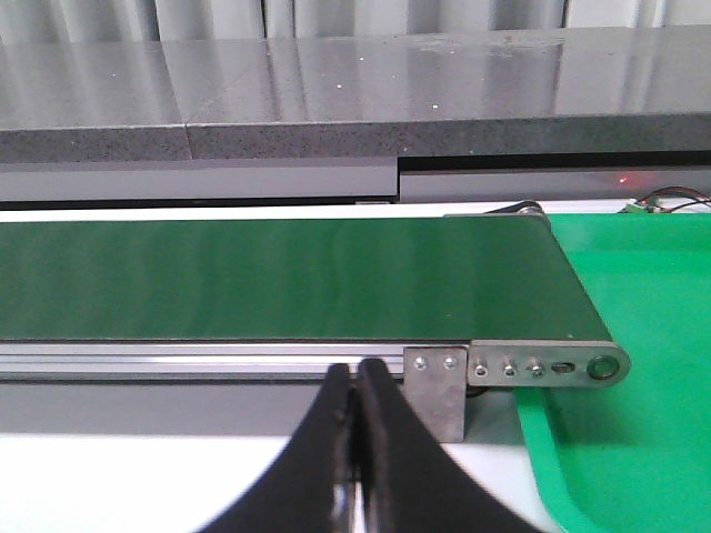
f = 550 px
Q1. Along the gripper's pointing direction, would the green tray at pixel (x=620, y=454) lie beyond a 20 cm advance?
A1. no

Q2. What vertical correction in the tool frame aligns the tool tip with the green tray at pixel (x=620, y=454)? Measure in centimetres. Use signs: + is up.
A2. -13.8

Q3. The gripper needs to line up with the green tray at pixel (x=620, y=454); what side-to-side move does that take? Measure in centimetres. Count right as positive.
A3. 14.2

